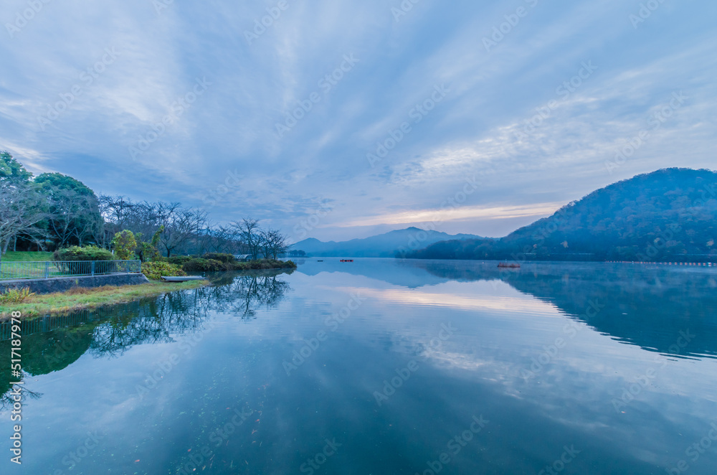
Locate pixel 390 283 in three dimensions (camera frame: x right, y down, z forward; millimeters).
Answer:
(3143, 4485, 27000)

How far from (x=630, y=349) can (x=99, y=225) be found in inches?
1609

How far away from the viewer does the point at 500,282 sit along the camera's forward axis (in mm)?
27500

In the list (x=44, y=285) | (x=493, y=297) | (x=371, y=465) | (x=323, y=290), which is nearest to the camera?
(x=371, y=465)

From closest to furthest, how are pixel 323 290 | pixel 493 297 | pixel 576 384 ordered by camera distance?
pixel 576 384, pixel 493 297, pixel 323 290

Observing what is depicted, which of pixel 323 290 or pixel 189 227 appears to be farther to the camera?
pixel 189 227

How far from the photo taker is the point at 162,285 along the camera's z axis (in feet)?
62.0

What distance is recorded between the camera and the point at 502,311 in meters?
13.6

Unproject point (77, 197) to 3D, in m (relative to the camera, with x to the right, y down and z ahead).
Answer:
(-28.09, -3.97, 27.36)

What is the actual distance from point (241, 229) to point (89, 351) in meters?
45.8

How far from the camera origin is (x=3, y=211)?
18.3m

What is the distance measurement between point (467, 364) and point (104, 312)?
14.3 meters

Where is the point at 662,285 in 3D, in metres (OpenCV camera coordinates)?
(28.75, 4.50, 25.89)

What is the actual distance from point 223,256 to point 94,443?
127ft

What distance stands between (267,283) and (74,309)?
1417cm

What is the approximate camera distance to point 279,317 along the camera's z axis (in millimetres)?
12016

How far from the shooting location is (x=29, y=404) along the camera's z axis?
16.0ft

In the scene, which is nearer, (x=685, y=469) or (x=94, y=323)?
(x=685, y=469)

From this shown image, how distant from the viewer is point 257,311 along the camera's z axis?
1322cm

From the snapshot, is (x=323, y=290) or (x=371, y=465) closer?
(x=371, y=465)

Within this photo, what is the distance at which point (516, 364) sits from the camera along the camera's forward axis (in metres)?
7.12

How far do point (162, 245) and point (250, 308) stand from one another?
112ft

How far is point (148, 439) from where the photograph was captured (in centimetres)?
404
